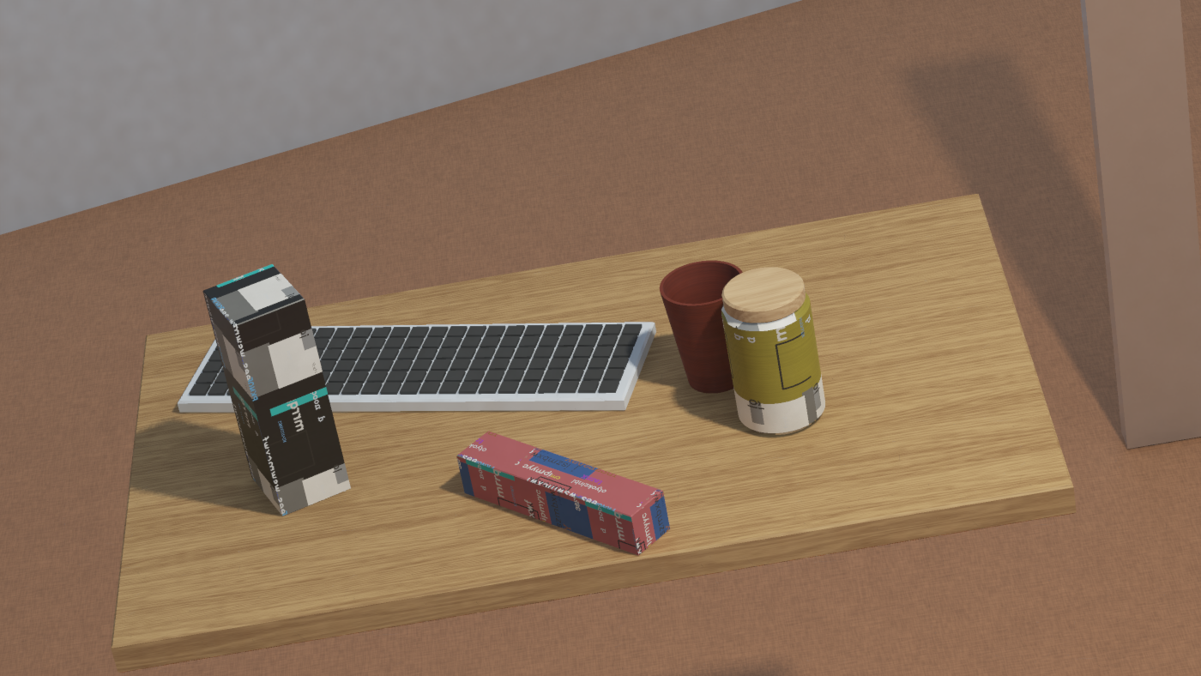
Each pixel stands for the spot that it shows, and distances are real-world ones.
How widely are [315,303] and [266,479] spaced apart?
7.280 feet

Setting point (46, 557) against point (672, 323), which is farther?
point (46, 557)

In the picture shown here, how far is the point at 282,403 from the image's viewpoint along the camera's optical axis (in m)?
2.889

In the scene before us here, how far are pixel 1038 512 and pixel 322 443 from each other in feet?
2.065

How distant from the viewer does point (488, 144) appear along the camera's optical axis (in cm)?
550.2

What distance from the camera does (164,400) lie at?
313.9cm

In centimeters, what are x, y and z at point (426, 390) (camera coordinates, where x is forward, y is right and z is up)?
(304.6, -15.9, -4.8)

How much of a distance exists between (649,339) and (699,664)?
4.006ft

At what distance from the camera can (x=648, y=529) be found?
280.3 centimetres

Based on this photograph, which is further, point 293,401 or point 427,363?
point 427,363

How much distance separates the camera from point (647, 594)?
4.367 m

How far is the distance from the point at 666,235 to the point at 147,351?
201.4 cm

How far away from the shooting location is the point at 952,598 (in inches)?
167.41

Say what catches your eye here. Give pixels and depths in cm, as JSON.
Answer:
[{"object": "keyboard", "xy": [461, 368], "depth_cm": 306.9}, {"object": "jar", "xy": [772, 351], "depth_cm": 286.8}]

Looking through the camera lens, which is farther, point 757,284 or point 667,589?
point 667,589

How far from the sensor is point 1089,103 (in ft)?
17.362

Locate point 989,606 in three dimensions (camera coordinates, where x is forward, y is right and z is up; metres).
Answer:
(4.226, 0.495, -0.341)

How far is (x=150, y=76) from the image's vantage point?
214.99 inches
